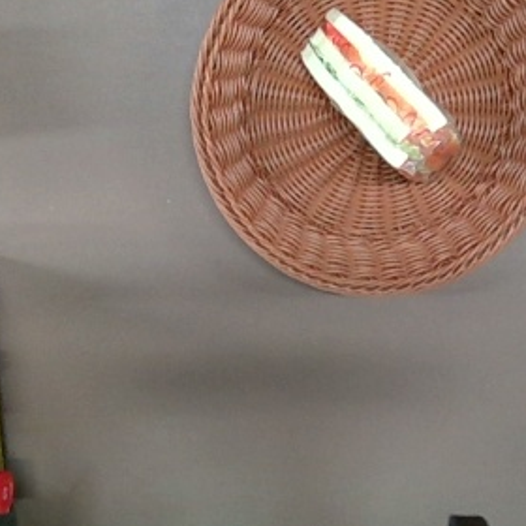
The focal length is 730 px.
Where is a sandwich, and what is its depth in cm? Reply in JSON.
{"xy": [376, 96], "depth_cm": 51.8}
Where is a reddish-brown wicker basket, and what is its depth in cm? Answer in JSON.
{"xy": [271, 192], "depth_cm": 62.3}
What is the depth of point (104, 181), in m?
0.638
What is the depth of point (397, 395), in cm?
68.5
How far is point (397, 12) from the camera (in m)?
0.583
